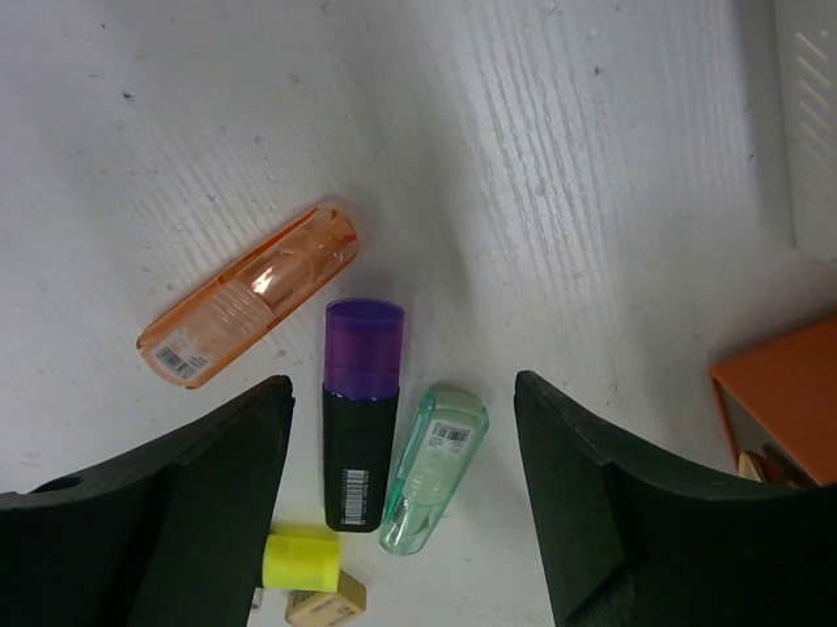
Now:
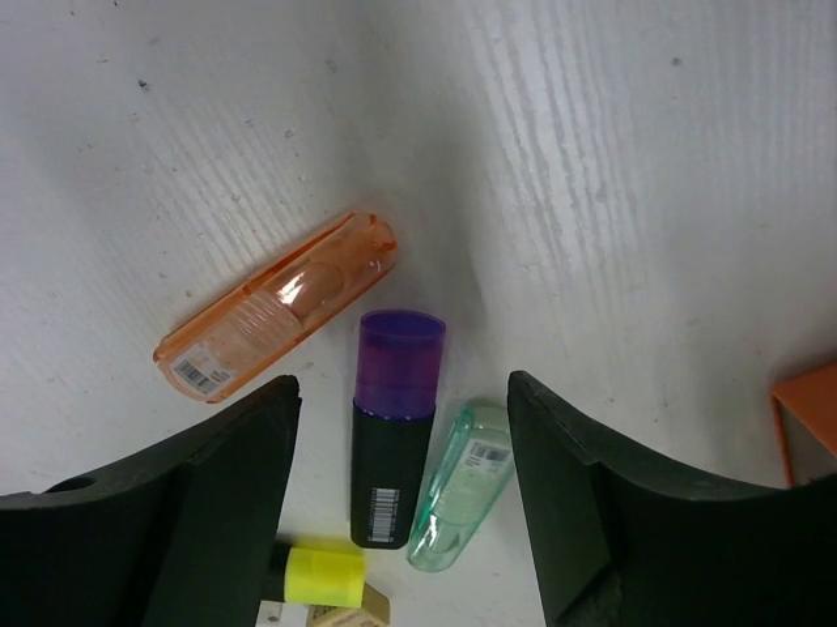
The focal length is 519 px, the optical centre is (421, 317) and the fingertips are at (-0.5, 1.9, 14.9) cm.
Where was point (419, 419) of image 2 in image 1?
[384, 400]
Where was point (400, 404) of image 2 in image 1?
[366, 385]
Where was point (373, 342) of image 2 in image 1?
[339, 328]
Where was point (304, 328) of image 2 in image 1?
[275, 315]
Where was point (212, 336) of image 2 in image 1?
[190, 323]
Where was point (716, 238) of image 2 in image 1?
[647, 229]
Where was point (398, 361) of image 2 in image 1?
[362, 344]
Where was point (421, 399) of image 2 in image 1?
[386, 380]
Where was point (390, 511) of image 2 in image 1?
[361, 492]
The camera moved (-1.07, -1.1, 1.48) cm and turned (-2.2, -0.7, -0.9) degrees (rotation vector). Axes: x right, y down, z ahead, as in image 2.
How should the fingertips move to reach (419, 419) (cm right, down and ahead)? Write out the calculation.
Match in image 1: (384, 400)
Lens distortion: small
With the camera's turn undone = (384, 400) rotated by (2.2, 0.7, 0.9) degrees = (389, 379)
Parallax in y = 379 - 419 = -40 px
Pixels from centre = 379 - 317 = 62 px
Depth = (focal length × move down - pixels from centre × move ahead) / parallax = (519 × (-1.1) - 62 × 1.48) / (-40) = (-570.9 - 91.76) / (-40) = -662.66 / (-40) = 16.6 cm
Right of the camera = (x - centre x) × depth / focal length = (419 - 421) × 16.6 / 519 = -0.1 cm
Down from the camera = (y - centre y) × depth / focal length = (419 - 317) × 16.6 / 519 = 3.3 cm
Offset = (right, down, depth) - fingertips = (-0.1, 3.3, 16.6) - (-0.5, 1.9, 14.9) = (0.4, 1.4, 1.7) cm
Would the fingertips close on that exact spot? no
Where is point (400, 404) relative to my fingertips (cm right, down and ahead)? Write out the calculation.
Match in image 1: (366, 385)
Lens distortion: small
With the camera's turn undone = (366, 385) rotated by (2.2, 0.7, 0.9) degrees = (372, 364)
Parallax in y = 364 - 404 = -40 px
Pixels from centre = 364 - 317 = 47 px
Depth = (focal length × move down - pixels from centre × move ahead) / parallax = (519 × (-1.1) - 47 × 1.48) / (-40) = (-570.9 - 69.56) / (-40) = -640.46 / (-40) = 16.0 cm
Right of the camera = (x - centre x) × depth / focal length = (400 - 421) × 16.0 / 519 = -0.6 cm
Down from the camera = (y - centre y) × depth / focal length = (404 - 317) × 16.0 / 519 = 2.7 cm
Offset = (right, down, depth) - fingertips = (-0.6, 2.7, 16.0) - (-0.5, 1.9, 14.9) = (-0.1, 0.8, 1.1) cm
Would the fingertips close on that exact spot? maybe
